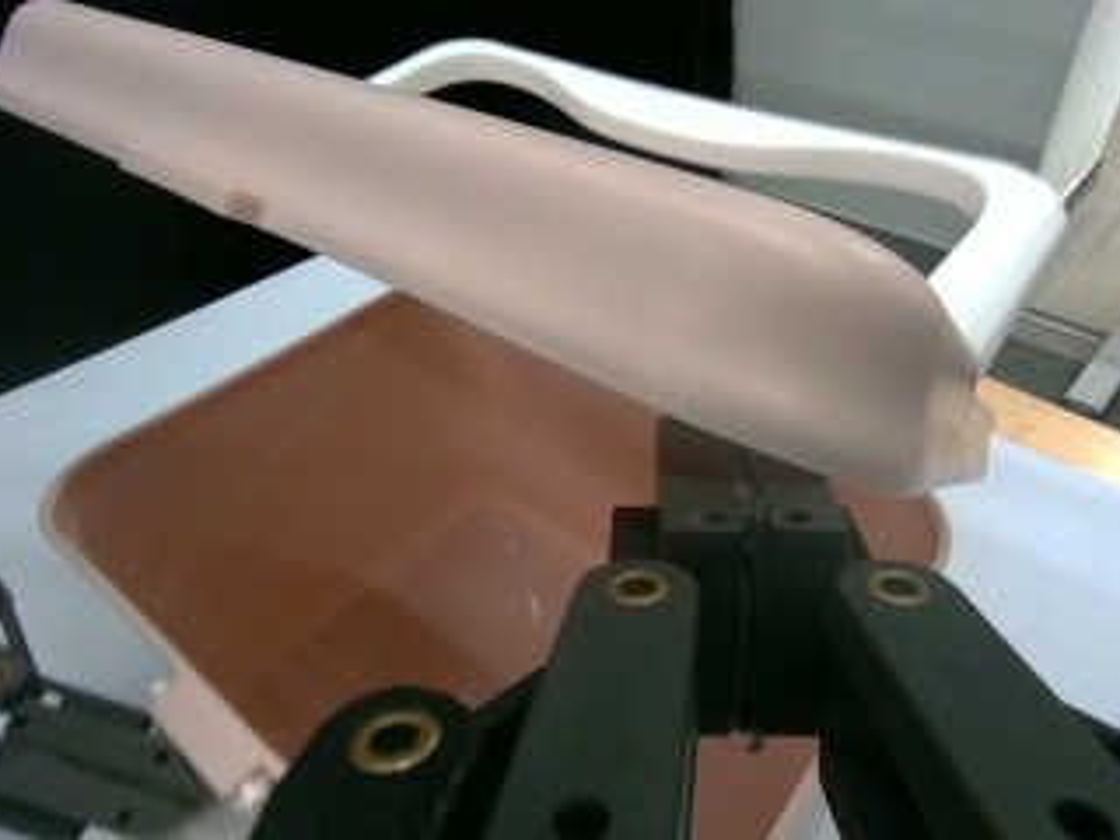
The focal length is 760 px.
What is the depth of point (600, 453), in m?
0.330
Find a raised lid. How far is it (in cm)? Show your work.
Location: (495, 246)
Opposite edges: (461, 316), (535, 131)
Size in the image = sqrt((535 - 461)**2 + (316 - 131)**2) = 199 px
Physical size ~ 2.4 cm
Depth = focal length * physical size / size in the image = 760 * 2.4 / 199 = 9.2 cm
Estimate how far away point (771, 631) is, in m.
0.079
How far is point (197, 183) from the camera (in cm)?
13.9
